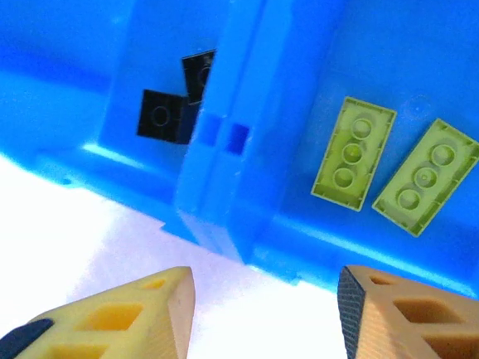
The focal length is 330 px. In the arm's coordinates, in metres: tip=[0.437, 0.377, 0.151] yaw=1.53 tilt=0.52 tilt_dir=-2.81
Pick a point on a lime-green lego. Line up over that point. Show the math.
Lime-green lego: pixel (446, 153)
Where the gripper would land: (305, 218)
Offset right in the image ≈ 0.084 m
Offset up in the image ≈ 0.041 m
Image right, in the arm's axes = (cos(yaw), sin(yaw)) = (cos(1.53), sin(1.53)) = (0.041, 0.999)
Image up, in the arm's axes = (-sin(yaw), cos(yaw)) = (-0.999, 0.041)
Move = offset right × image right + offset up × image up = 0.084 × (0.041, 0.999) + 0.041 × (-0.999, 0.041) = (-0.038, 0.086) m
Goal = tip + move = (0.437, 0.377) + (-0.038, 0.086) = (0.399, 0.463) m
Distance to move = √((-0.038)² + 0.086²) = 0.094 m
Lined up already (within 0.02 m)? 0.094 ≥ 0.02, so no
